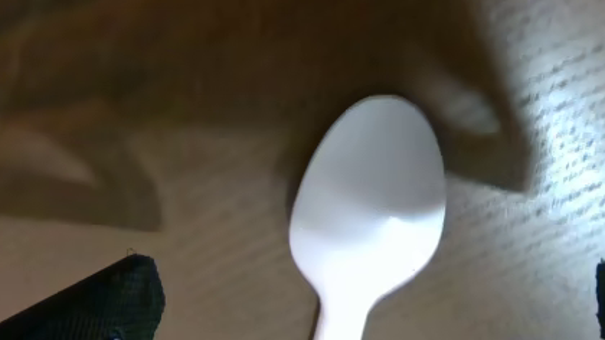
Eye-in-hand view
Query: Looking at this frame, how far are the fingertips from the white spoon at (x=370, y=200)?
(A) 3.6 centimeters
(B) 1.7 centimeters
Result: (B) 1.7 centimeters
